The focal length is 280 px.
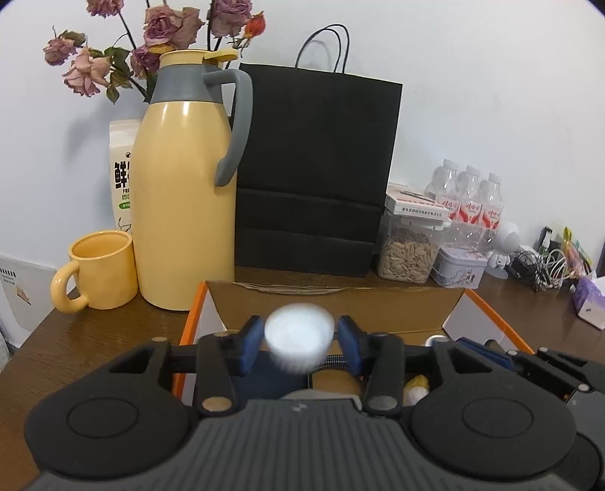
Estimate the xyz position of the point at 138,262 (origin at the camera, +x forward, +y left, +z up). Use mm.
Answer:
(315, 204, -13)

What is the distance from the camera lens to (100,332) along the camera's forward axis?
26.4cm

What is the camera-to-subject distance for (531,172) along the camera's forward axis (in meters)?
0.52

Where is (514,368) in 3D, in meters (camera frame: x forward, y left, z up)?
(0.126, -0.133, -0.072)

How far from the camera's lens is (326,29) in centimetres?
39.3

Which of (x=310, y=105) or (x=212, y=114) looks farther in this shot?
(x=310, y=105)

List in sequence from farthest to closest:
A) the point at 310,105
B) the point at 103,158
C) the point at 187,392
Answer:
1. the point at 103,158
2. the point at 310,105
3. the point at 187,392

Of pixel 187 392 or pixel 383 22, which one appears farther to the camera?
pixel 383 22

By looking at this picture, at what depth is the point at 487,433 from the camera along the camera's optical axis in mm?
41

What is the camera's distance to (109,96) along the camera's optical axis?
0.29 metres

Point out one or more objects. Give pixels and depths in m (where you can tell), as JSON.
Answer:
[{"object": "big yellow jug", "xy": [181, 211], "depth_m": 0.285}, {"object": "yellow mug", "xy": [101, 268], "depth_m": 0.281}, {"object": "tall black paper bag", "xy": [313, 170], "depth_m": 0.417}, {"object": "small tin", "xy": [458, 268], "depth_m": 0.460}, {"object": "open cardboard box", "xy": [333, 302], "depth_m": 0.306}, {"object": "blurry white lid", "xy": [298, 335]}]

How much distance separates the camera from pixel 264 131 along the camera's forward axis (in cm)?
39.6

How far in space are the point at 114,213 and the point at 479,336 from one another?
529 millimetres

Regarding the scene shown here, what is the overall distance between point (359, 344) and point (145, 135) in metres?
0.30

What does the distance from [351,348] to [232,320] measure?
0.715 feet

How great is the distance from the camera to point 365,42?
0.42 meters

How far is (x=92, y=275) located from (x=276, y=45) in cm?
48.1

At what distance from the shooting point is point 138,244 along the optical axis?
30.5 centimetres
